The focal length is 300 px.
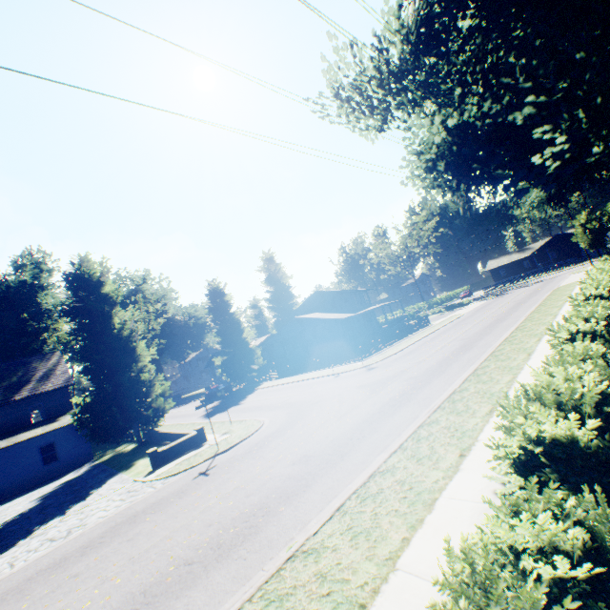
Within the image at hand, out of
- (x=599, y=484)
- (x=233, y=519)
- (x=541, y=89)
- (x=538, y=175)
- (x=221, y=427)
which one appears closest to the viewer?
(x=599, y=484)

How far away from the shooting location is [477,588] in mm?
3279

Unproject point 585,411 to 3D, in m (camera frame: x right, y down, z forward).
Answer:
(4.43, 1.68, 4.81)

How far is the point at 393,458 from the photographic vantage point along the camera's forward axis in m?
7.86

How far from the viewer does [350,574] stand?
475 centimetres

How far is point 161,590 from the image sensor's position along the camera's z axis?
6.07 m

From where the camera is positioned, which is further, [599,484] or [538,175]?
[538,175]

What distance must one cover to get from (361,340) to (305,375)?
51.7ft

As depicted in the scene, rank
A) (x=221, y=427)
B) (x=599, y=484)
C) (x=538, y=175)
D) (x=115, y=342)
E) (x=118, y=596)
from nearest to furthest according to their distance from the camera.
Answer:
(x=599, y=484) → (x=118, y=596) → (x=538, y=175) → (x=221, y=427) → (x=115, y=342)

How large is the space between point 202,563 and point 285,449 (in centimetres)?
537

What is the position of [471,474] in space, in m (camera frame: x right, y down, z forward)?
(3.36, 3.42, 6.16)

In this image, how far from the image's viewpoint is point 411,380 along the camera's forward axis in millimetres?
15211

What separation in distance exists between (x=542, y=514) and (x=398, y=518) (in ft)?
9.47

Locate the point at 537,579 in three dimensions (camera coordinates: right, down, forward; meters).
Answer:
(2.32, 2.74, 3.04)

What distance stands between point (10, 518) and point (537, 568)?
75.3 feet

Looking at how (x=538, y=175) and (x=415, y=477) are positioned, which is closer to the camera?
(x=415, y=477)

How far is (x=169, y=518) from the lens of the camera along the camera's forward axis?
30.0ft

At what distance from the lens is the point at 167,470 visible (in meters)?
14.1

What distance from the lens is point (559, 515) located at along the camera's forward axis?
3.68 meters

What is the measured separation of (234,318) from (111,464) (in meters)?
24.1

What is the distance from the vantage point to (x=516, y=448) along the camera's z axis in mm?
4965

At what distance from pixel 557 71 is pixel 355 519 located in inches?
583

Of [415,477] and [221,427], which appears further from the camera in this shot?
[221,427]
